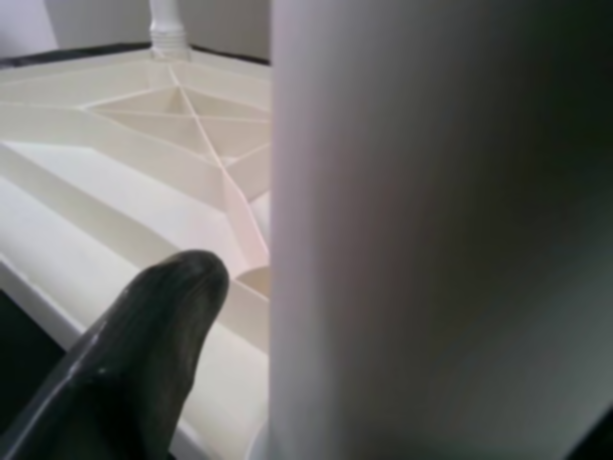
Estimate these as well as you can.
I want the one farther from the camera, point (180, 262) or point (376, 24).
point (180, 262)

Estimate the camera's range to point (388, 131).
~6.7 centimeters

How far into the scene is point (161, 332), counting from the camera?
~6.5 centimeters

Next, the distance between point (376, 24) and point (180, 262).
~6.0 centimeters

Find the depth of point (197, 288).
~7.5 centimeters

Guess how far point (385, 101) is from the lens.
~6.1 centimeters

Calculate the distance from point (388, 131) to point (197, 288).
~4.6 centimeters

